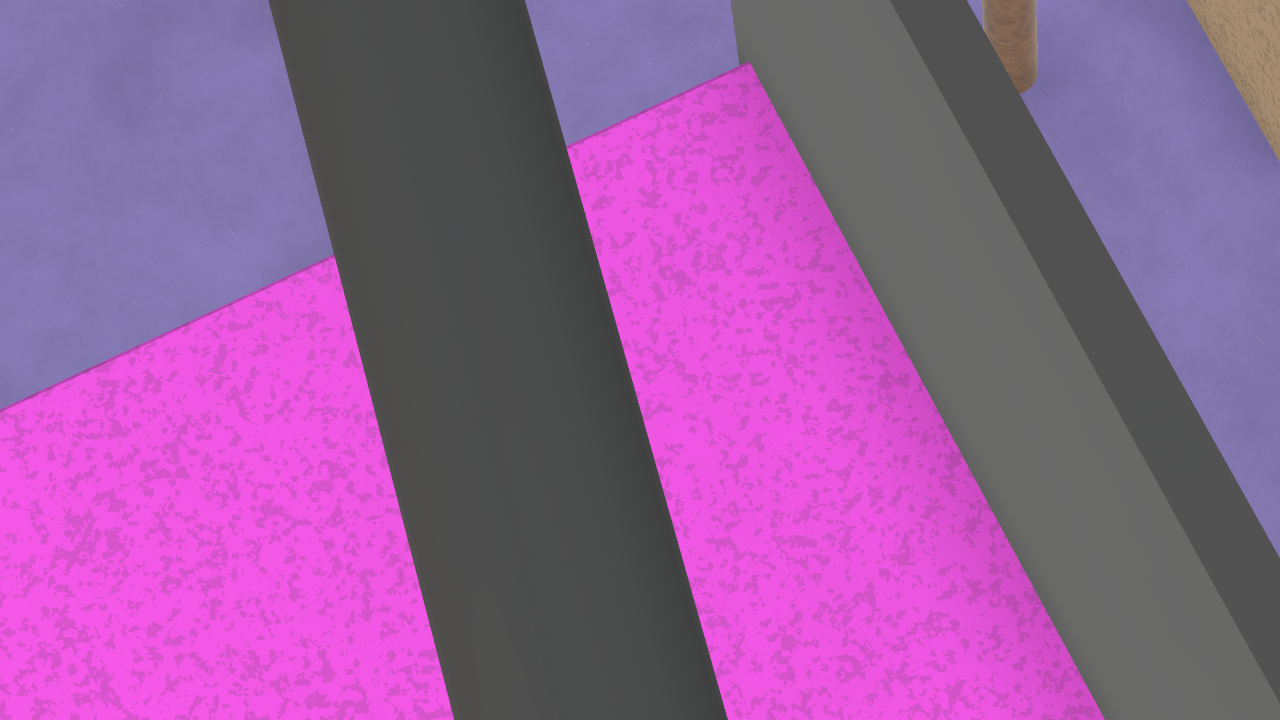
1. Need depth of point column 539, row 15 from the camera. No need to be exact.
3.0m
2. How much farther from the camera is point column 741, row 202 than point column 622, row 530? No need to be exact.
0.6m
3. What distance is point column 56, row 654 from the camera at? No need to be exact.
1.9m
